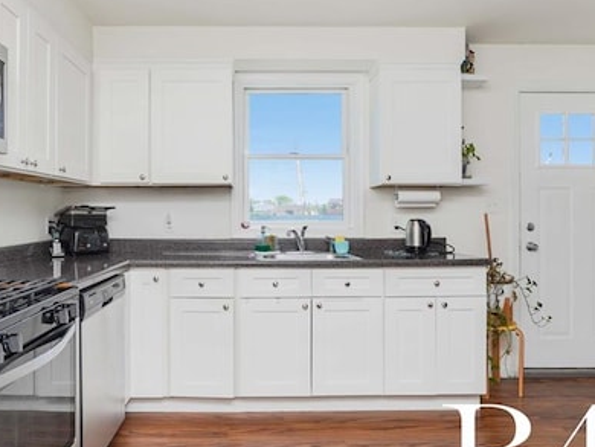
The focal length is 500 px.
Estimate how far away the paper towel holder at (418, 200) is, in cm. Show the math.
Edges: (394, 199), (441, 199)
Real size ≈ 32.6 cm
Size in pixels = 441 - 394 = 47 px
Distance from the camera = focal length × real size / size in pixels = 500 × 32.6 / 47 = 346.8 cm
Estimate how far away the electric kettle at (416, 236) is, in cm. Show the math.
Edges: (418, 218), (418, 253)
Real size ≈ 23.3 cm
Size in pixels = 253 - 218 = 35 px
Distance from the camera = focal length × real size / size in pixels = 500 × 23.3 / 35 = 332.9 cm
